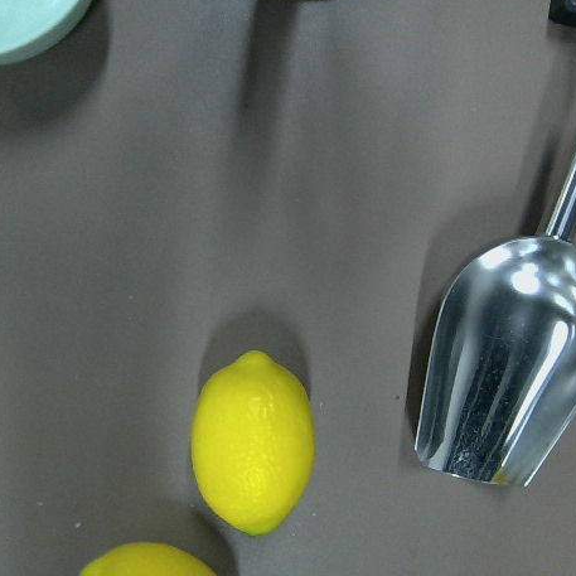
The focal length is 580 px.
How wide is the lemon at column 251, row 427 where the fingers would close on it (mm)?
About 61 mm, judging by the image.

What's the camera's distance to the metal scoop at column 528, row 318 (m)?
The camera is 0.32 m from the metal scoop at column 528, row 318.

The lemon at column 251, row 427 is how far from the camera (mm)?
It's about 277 mm away.

